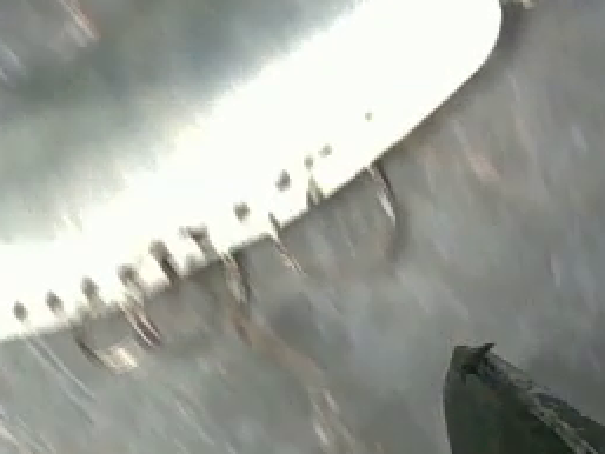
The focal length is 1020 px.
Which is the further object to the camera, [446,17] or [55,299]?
[55,299]

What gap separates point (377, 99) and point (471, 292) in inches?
1.43

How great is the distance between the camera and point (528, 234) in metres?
0.17

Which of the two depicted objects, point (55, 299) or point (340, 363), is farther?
point (55, 299)

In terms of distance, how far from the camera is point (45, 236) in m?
0.21

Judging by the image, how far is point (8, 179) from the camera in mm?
211

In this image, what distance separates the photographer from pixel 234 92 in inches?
7.41

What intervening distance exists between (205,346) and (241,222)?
0.03 metres

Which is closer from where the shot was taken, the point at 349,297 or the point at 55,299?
the point at 349,297

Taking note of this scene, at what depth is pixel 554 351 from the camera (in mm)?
166

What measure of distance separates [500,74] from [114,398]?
9.7 cm

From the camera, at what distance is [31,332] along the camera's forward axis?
20.9cm

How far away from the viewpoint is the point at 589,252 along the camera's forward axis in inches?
6.42

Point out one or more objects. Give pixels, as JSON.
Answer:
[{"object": "blurred keyring", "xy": [168, 69]}]

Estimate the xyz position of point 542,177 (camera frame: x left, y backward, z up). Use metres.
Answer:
(-0.038, -0.166, 0.008)

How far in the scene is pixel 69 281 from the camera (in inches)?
8.02

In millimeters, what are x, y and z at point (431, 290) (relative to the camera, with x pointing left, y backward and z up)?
(-21, -174, -11)
